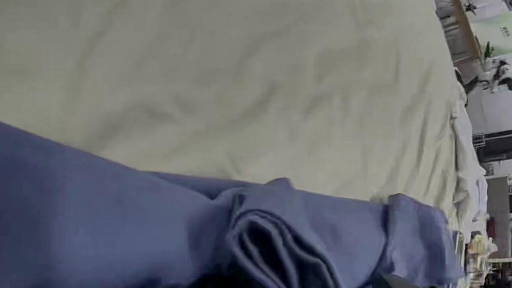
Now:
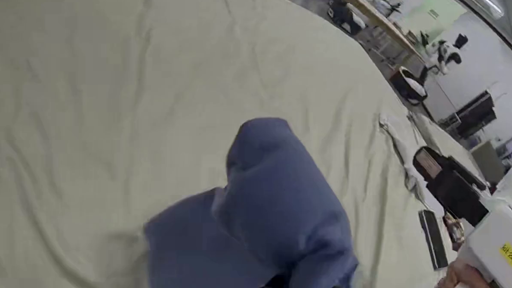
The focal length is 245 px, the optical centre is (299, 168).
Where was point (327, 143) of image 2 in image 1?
[410, 110]
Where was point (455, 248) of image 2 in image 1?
[469, 277]
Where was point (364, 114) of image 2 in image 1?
[440, 98]
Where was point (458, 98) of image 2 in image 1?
[493, 122]
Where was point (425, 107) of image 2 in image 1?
hidden
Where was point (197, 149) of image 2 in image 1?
[259, 33]
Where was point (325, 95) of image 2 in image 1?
[416, 54]
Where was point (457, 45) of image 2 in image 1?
out of view
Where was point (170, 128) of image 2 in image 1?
out of view
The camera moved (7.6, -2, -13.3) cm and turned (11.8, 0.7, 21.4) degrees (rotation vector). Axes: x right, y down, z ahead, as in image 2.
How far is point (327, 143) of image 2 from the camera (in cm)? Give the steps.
Same point in image 1: (410, 110)
Lens distortion: too large to triangulate
Depth ≈ 48.5 cm
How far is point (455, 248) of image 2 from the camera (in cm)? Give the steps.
Same point in image 1: (469, 277)
Lens distortion: too large to triangulate
Depth ≈ 63.1 cm
